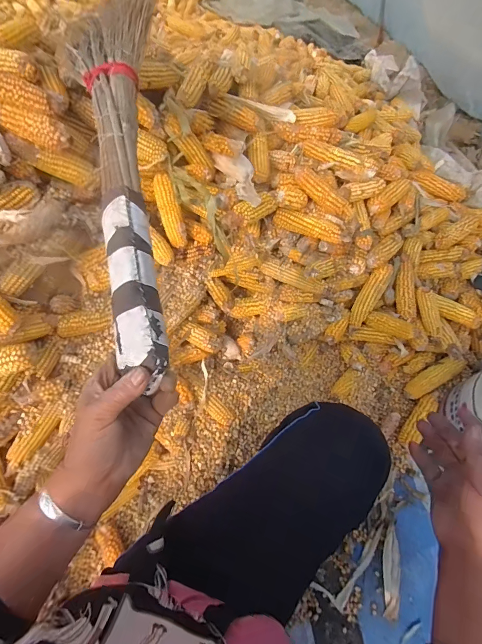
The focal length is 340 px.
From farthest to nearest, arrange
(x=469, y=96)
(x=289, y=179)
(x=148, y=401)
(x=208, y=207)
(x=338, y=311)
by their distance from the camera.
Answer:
(x=469, y=96), (x=338, y=311), (x=289, y=179), (x=208, y=207), (x=148, y=401)

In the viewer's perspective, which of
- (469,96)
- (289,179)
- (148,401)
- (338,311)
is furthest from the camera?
(469,96)

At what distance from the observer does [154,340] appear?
0.968ft

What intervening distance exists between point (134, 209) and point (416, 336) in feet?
2.60

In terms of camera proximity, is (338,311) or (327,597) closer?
(327,597)

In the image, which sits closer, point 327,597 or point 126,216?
point 126,216

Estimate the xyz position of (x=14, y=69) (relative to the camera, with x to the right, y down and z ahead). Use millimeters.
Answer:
(-395, -439, 597)

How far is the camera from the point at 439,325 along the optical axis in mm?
894

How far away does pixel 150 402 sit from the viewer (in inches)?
12.92

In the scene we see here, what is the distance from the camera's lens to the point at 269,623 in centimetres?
39.1

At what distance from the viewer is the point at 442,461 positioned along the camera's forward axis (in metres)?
0.39

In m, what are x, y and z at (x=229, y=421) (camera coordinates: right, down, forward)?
(-0.028, 0.246, 0.850)

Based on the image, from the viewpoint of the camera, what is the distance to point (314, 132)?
83.2 centimetres

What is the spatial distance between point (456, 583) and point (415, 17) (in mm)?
2521

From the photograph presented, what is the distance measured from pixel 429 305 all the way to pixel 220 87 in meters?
0.74

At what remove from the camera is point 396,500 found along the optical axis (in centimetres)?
83.3

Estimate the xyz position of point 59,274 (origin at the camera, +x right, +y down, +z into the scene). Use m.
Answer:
(-0.381, -0.099, 0.720)

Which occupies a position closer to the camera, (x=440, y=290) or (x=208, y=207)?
(x=208, y=207)

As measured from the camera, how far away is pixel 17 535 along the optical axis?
282 mm

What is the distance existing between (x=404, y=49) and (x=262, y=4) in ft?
2.97

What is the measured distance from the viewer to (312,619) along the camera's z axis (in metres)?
0.73

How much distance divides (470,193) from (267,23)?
176.4cm

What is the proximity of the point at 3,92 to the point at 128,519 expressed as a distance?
0.88 metres
